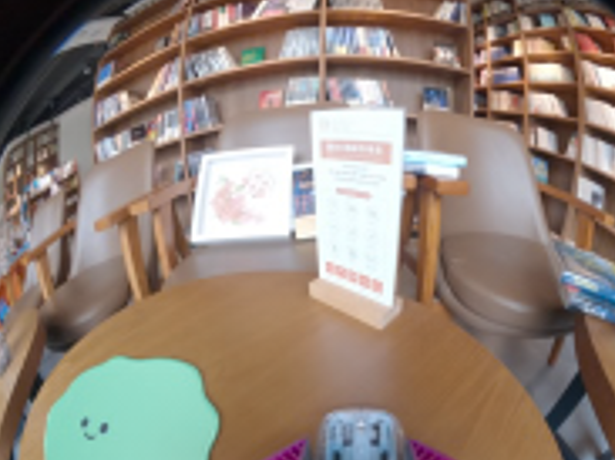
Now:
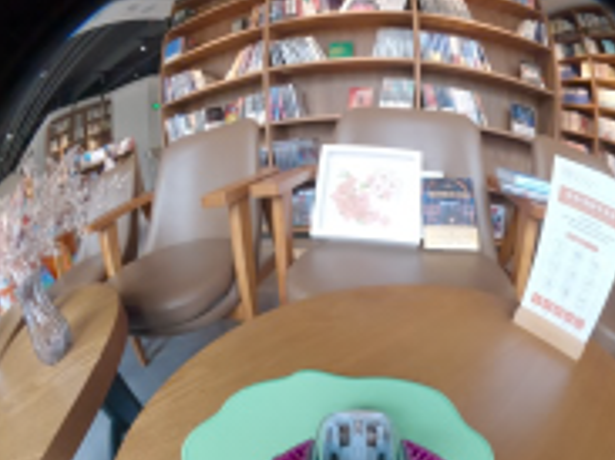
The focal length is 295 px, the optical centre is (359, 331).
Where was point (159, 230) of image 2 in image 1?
[82, 253]
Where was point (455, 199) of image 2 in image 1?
hidden
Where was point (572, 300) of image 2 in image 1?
[362, 261]
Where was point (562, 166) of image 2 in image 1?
[320, 117]
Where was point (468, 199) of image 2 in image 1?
hidden
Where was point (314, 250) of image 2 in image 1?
[195, 255]
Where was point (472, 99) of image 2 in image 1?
[378, 87]
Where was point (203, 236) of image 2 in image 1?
[114, 255]
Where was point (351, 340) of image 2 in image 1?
[153, 330]
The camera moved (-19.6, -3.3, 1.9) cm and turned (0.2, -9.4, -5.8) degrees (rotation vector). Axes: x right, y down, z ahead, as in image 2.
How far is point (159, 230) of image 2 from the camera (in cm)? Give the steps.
Same point in image 1: (82, 253)
Lens distortion: too large to triangulate
Depth by eye ~ 86.0 cm
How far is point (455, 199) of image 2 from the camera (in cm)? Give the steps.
Same point in image 1: hidden, so can't triangulate
Depth by eye ~ 73.8 cm
